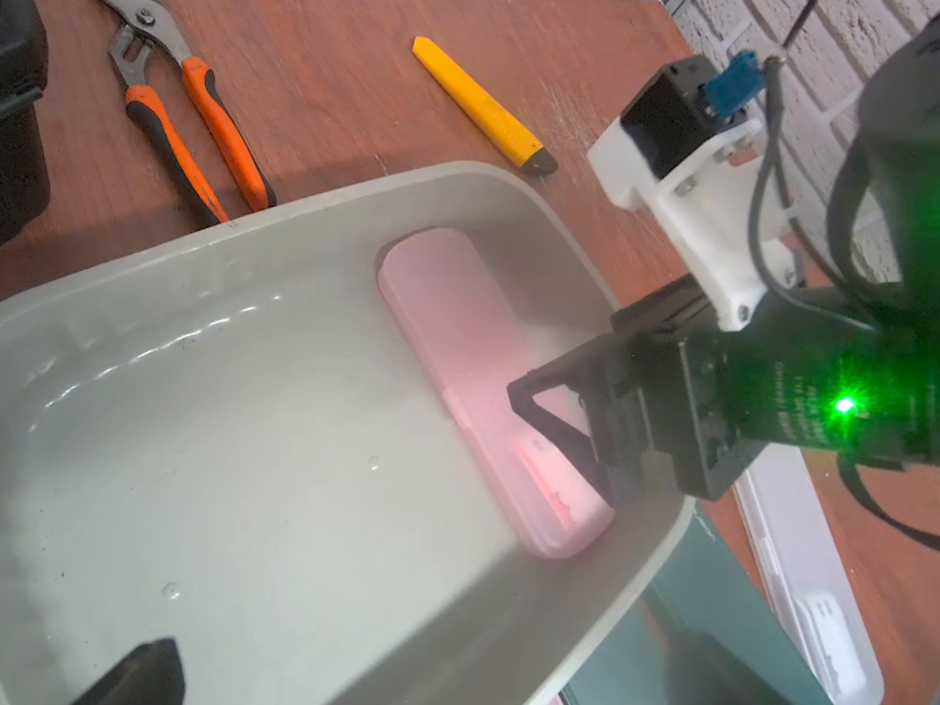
Input: to point at the yellow knife how must the gripper move in left right and up down
Use a full sentence.
Output: The alignment correction needed for the yellow knife in the gripper's own frame is 4.5 centimeters to the right and 6.4 centimeters up.
Input: Find the distance between the yellow knife and the camera. Use a full sentence.
Output: From where the picture was taken, the yellow knife is about 44.3 centimeters away.
